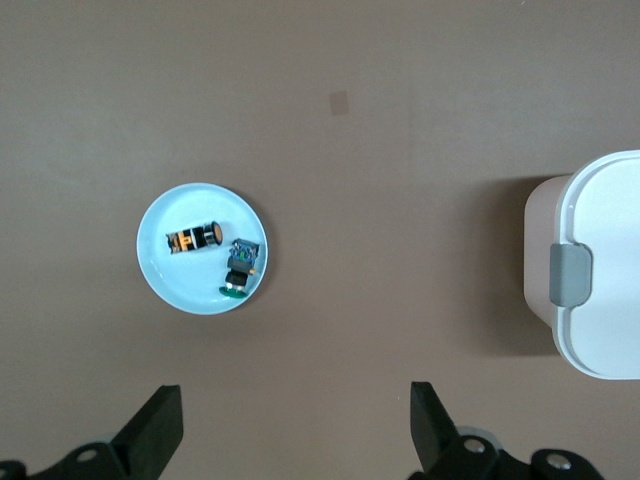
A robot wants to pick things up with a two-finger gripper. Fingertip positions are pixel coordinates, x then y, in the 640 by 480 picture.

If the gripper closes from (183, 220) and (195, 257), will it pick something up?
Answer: Yes

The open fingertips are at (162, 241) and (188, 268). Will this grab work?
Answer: No

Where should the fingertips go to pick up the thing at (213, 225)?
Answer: [[194, 220], [202, 254]]

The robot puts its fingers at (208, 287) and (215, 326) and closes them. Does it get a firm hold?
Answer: Yes

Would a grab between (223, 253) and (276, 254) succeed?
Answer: Yes

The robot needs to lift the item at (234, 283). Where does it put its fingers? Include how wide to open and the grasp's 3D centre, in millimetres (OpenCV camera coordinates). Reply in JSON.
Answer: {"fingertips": [[218, 279], [234, 313]], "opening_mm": 55, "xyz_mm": [-139, 75, 558]}

